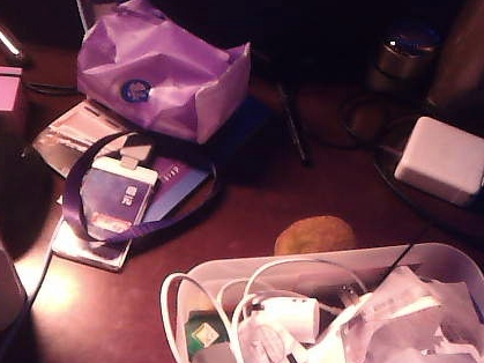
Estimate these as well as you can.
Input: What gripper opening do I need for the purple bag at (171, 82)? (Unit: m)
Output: 0.094 metres
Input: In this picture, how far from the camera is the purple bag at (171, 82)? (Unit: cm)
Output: 46.5 centimetres
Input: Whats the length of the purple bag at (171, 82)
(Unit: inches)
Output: 5.8 inches
